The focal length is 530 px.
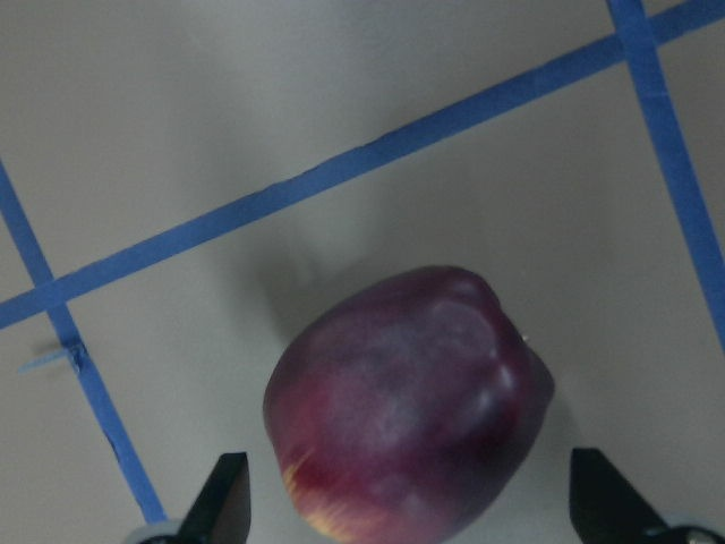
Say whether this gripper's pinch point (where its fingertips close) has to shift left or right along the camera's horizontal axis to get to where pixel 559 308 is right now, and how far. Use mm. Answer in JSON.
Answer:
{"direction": "right", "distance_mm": 58}

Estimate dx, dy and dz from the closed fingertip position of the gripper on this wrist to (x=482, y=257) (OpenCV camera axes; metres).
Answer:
(0.030, -0.063, 0.032)

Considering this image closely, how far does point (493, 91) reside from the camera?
0.184 metres

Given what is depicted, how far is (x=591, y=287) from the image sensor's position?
0.190 m

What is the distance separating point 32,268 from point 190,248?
0.066m

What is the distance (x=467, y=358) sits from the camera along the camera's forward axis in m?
0.145

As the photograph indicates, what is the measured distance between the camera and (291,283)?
202mm

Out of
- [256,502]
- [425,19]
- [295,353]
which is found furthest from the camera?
[256,502]

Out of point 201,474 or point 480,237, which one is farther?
point 201,474

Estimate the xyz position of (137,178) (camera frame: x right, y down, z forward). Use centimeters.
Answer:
(-8.8, -3.7, 20.2)

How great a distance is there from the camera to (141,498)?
22.0cm

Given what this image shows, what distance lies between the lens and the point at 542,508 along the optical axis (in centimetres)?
20.4

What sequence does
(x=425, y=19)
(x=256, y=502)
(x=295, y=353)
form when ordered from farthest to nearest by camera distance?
(x=256, y=502) > (x=425, y=19) > (x=295, y=353)

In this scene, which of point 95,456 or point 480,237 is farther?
point 95,456

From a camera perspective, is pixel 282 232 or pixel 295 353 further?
pixel 282 232

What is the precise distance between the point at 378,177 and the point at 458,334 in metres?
0.074

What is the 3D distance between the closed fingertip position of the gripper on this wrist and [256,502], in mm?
87

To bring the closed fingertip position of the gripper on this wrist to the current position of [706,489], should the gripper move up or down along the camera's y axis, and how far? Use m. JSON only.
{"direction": "down", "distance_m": 0.023}

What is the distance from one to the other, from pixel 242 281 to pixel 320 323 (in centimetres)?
5.2

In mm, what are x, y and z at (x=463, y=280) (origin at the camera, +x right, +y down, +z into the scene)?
(30, 2, 159)

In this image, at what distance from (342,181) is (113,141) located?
89mm

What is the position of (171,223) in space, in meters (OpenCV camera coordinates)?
(-0.075, -0.019, 0.203)

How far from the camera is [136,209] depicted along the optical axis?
204 mm

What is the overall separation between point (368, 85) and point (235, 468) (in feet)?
0.442

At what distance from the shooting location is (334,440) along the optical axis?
5.71 inches

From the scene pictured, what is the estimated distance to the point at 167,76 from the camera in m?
0.195

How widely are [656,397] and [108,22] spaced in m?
0.245
